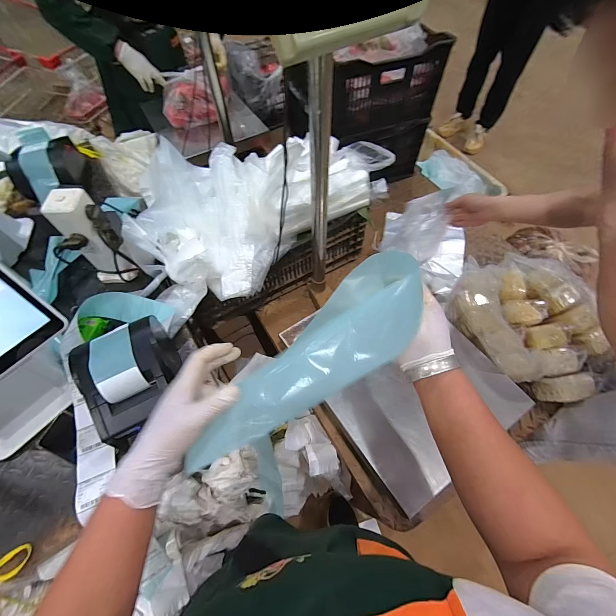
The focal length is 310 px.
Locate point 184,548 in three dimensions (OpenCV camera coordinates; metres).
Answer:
(-0.288, 0.560, 0.726)

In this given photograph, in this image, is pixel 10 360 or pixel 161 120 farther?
pixel 161 120

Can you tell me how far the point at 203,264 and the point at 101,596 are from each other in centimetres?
54.4

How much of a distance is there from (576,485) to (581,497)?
0.040 metres

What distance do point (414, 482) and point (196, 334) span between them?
2.960 ft

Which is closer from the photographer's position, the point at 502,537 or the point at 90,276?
the point at 502,537

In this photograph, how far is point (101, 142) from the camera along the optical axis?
3.922 ft

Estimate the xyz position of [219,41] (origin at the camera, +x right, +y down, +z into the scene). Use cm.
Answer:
(-34.3, -102.5, 120.1)

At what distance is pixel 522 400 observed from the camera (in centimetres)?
71.3

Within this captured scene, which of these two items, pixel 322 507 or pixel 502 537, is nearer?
pixel 502 537

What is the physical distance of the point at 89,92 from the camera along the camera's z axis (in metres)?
1.695

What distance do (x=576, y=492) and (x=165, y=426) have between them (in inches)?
63.65

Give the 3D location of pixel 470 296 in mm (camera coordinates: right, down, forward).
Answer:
(447, -32, 856)

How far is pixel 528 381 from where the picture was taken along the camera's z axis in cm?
79.2

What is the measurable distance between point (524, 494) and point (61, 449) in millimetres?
791

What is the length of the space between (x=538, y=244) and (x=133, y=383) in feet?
5.651

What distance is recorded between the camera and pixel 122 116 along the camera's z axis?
1396mm

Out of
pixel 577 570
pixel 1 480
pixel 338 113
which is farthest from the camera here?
pixel 338 113

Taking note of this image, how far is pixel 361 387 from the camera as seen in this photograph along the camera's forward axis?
2.426 feet

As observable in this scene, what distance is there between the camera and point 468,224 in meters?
0.880

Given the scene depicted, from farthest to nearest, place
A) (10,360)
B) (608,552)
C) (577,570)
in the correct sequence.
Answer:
(608,552) → (10,360) → (577,570)

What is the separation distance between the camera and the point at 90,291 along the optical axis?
83.6cm

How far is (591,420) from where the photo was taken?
714mm
